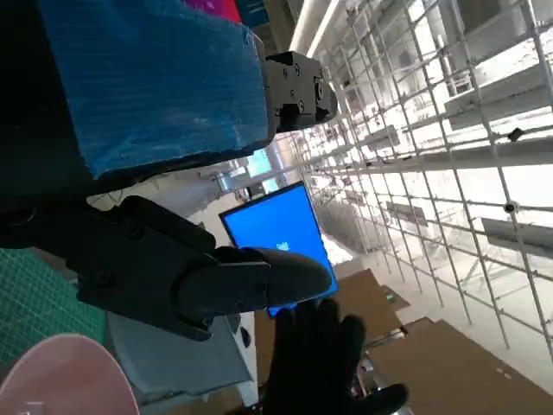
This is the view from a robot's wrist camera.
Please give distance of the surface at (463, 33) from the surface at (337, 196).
Best guess: 3.45 m.
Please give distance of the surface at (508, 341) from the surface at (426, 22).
Best guess: 3.24 m.
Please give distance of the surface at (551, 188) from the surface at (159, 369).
Best guess: 3.12 m.
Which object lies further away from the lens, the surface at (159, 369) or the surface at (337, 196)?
My answer is the surface at (337, 196).
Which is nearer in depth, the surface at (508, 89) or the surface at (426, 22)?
The surface at (508, 89) is closer.
